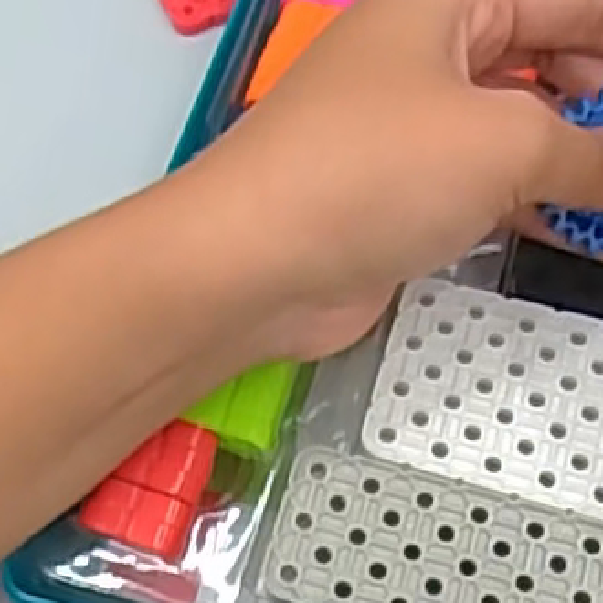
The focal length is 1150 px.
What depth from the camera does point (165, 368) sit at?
237mm

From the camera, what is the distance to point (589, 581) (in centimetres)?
25.8

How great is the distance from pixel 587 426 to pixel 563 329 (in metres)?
0.025

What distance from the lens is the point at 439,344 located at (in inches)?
11.25

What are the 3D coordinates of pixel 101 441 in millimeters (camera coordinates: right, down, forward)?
(-43, 30, 246)

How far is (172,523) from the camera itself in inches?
10.56

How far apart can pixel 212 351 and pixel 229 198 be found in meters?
0.035

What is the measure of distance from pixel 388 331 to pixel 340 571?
6.1cm

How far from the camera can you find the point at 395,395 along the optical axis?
0.918 feet

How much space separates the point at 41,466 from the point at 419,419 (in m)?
0.092

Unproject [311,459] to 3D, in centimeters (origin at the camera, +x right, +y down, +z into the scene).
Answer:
(0.2, 3.7, 27.2)

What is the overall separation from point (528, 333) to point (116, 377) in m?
0.109

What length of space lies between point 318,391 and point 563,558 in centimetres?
6.8

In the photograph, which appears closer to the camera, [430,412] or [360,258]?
[360,258]

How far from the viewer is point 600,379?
28.2 centimetres

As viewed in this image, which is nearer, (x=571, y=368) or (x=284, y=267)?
(x=284, y=267)

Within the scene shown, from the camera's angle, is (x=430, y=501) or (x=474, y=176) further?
(x=430, y=501)

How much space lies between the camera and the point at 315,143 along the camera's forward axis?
0.227 metres

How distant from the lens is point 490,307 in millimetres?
289

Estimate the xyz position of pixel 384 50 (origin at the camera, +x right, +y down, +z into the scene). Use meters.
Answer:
(0.017, -0.052, 0.239)

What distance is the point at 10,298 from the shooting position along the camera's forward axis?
0.229m
